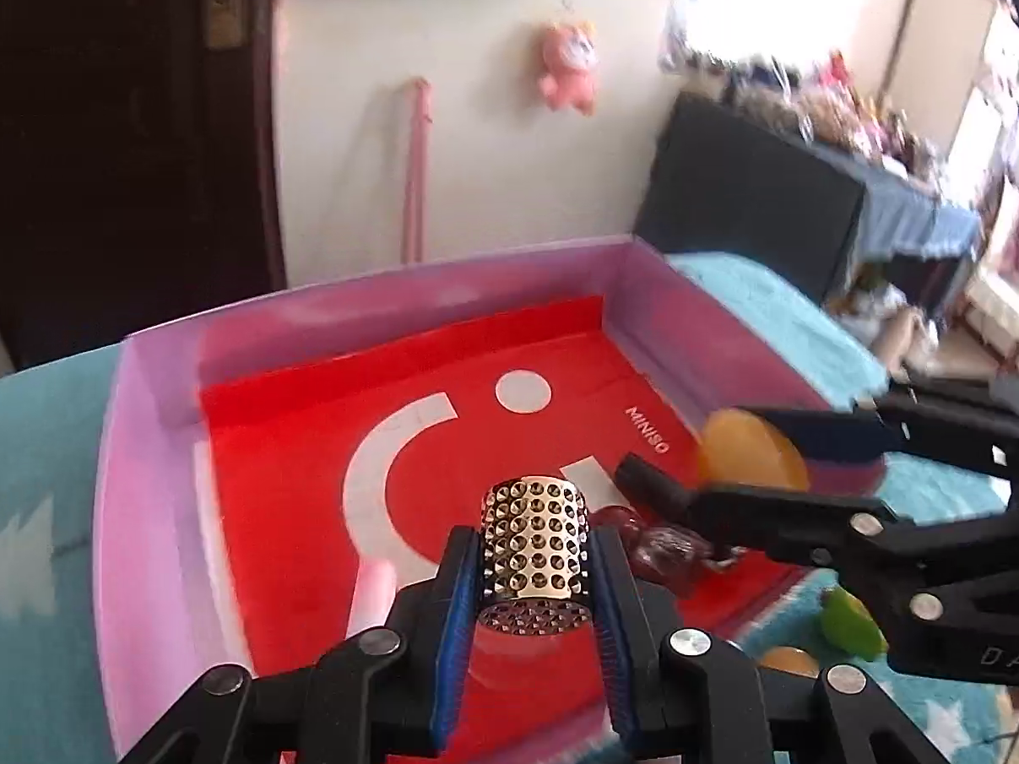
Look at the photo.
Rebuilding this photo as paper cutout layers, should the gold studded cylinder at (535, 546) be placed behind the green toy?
No.
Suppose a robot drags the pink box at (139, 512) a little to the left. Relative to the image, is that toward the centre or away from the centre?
Away from the centre.
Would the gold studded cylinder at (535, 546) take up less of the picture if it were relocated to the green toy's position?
Yes.
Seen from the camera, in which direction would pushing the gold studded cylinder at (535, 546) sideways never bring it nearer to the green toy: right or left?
Left.
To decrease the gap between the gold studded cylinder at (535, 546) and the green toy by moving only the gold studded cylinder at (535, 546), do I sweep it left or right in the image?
Right.
